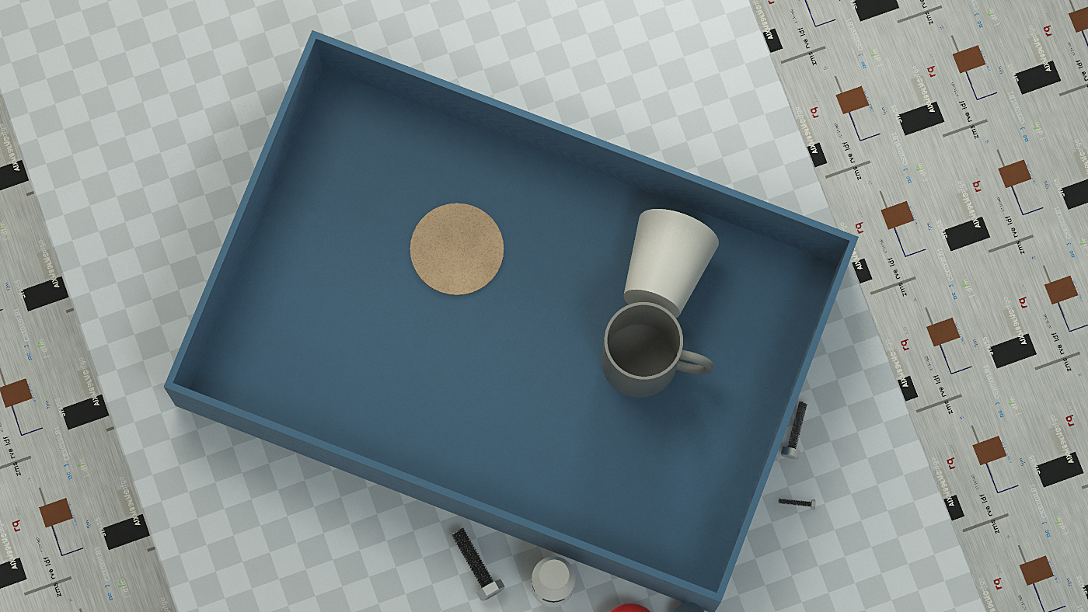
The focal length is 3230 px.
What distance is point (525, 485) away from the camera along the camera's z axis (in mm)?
3353

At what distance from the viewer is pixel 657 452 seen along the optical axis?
3.361 m

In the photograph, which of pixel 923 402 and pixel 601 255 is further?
pixel 923 402

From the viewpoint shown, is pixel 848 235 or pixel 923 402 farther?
pixel 923 402

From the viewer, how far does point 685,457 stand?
3.361m

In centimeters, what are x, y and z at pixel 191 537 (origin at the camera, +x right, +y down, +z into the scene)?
(-36.5, 23.9, 334.1)

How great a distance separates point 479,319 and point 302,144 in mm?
267

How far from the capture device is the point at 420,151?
3420mm

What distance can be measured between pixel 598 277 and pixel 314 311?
0.300 metres

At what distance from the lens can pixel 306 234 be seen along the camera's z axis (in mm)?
3401

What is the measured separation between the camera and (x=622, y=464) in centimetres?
335.9

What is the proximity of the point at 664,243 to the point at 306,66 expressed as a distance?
0.411 m

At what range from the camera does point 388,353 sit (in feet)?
11.082

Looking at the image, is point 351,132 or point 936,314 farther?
point 936,314

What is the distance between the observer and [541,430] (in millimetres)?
3364

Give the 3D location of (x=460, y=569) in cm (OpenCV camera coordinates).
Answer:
(-8.6, 27.3, 333.8)

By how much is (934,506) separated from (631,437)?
32.3 cm
